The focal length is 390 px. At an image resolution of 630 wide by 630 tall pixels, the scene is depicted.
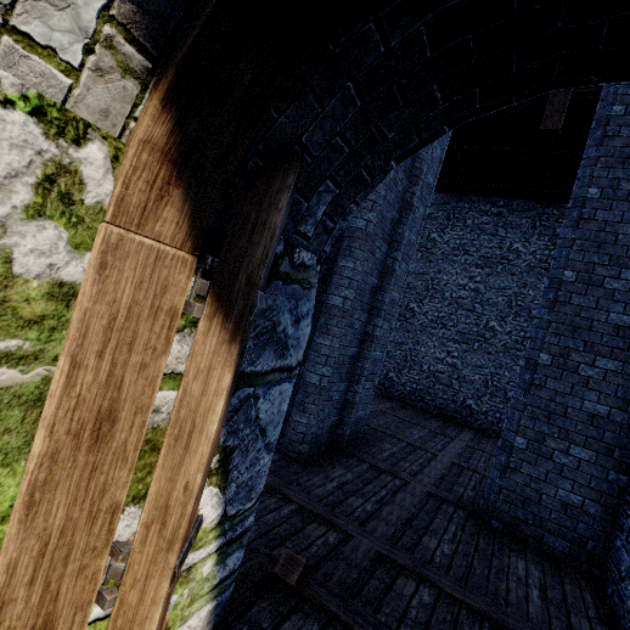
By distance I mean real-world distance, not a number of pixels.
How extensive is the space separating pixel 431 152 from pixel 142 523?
8904mm

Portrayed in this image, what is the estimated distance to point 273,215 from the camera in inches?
64.9

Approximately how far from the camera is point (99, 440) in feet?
4.54

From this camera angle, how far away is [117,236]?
1248 mm

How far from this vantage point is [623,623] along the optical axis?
4.82 metres

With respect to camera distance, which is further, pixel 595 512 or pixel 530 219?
pixel 530 219

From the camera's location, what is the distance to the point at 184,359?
165cm

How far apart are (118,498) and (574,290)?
7457 millimetres

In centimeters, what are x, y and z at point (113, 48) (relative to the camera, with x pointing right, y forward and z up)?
(-56, 106, 74)

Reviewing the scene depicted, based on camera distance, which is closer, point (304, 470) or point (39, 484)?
point (39, 484)

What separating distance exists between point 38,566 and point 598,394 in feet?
24.7

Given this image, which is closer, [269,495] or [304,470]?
[269,495]

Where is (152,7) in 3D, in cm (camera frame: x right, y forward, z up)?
(-45, 107, 86)

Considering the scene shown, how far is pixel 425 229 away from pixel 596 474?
14000mm

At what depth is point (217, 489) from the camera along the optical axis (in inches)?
82.6

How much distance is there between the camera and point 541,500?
654cm

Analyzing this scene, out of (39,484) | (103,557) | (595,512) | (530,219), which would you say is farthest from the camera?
(530,219)

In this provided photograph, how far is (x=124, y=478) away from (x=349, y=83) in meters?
1.88

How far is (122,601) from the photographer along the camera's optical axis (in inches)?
63.4

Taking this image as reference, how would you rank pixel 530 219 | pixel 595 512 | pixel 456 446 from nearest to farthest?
1. pixel 595 512
2. pixel 456 446
3. pixel 530 219

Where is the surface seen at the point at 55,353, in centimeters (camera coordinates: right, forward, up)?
(-80, 119, -12)

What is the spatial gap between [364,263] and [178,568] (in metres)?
6.34

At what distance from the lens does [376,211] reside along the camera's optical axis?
23.9ft
